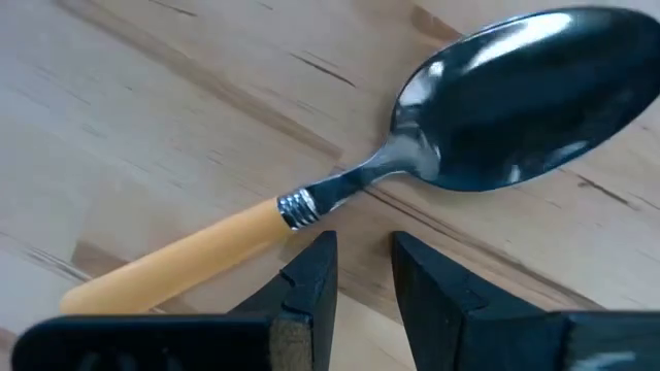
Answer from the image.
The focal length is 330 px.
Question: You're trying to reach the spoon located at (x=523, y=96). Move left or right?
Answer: Right.

